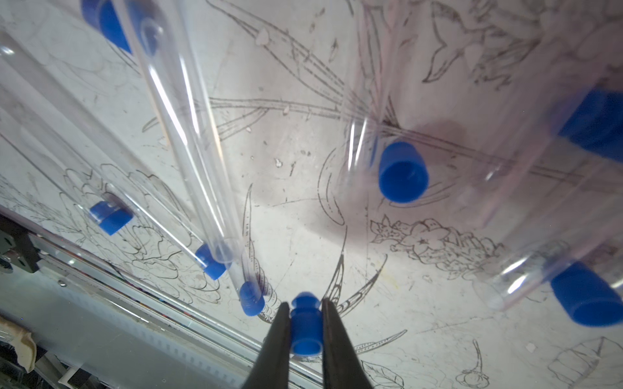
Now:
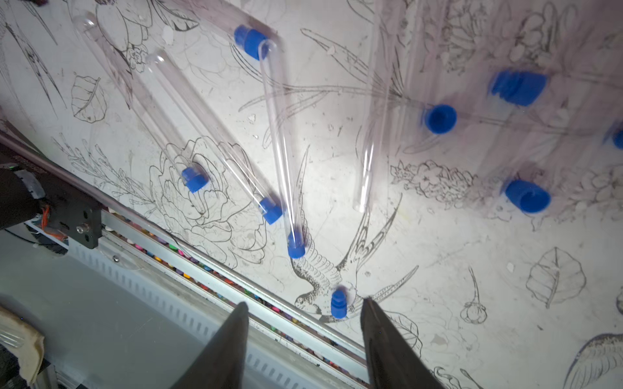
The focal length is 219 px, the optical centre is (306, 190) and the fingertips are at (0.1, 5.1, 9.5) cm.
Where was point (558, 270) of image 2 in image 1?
[598, 359]
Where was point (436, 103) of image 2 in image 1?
[449, 137]
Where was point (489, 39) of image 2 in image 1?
[575, 18]
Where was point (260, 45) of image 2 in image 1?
[142, 28]
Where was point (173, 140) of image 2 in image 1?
[71, 165]
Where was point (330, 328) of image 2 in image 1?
[304, 365]
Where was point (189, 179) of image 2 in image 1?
[102, 218]
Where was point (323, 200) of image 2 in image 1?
[279, 250]
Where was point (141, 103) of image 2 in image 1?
[11, 113]
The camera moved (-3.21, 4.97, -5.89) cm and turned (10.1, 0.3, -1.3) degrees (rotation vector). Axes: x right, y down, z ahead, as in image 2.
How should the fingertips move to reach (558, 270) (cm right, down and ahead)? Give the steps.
Same point in image 1: (598, 359)
Lens distortion: small
Corrected for the turn = (598, 359) rotated by (-10.1, -0.3, 1.3) degrees = (642, 438)
Parallax in y = 438 - 270 = 168 px
Pixels from centre = 438 - 190 = 248 px
Depth = (focal length × move down - pixels from centre × move ahead) / parallax = (219 × 4.97 - 248 × (-5.89)) / 168 = (1088.43 - (-1460.72)) / 168 = 2549.15 / 168 = 15.2 cm
Right of the camera ≈ 17.6 cm
Down from the camera ≈ 5.2 cm
From the fingertips = (right, down, depth) - fingertips = (17.6, 5.2, 15.2) - (0.1, 5.1, 9.5) = (17.5, 0.1, 5.7) cm
If I closed now, would that point be between the fingertips? no
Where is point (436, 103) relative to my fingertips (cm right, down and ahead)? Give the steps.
Same point in image 1: (449, 137)
Lens distortion: small
Corrected for the turn = (449, 137) rotated by (-10.1, -0.3, 1.3) degrees = (445, 180)
Parallax in y = 180 - 103 = 77 px
Pixels from centre = 180 - 190 = -10 px
Depth = (focal length × move down - pixels from centre × move ahead) / parallax = (219 × 4.97 - (-10) × (-5.89)) / 77 = (1088.43 - 58.9) / 77 = 1029.53 / 77 = 13.4 cm
Right of the camera ≈ 8.0 cm
Down from the camera ≈ -5.0 cm
From the fingertips = (right, down, depth) - fingertips = (8.0, -5.0, 13.4) - (0.1, 5.1, 9.5) = (7.9, -10.1, 3.9) cm
If I closed now, would that point be between the fingertips? no
